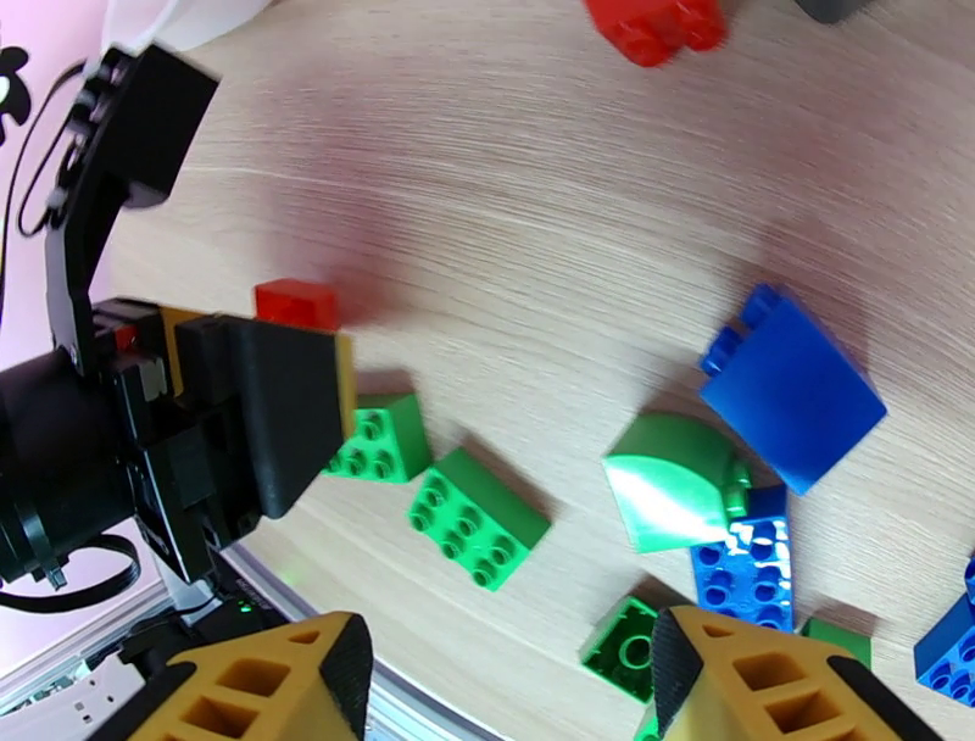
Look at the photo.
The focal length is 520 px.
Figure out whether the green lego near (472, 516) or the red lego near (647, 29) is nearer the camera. the red lego
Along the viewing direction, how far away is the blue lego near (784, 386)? 10.4cm
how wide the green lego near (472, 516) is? 4.6cm
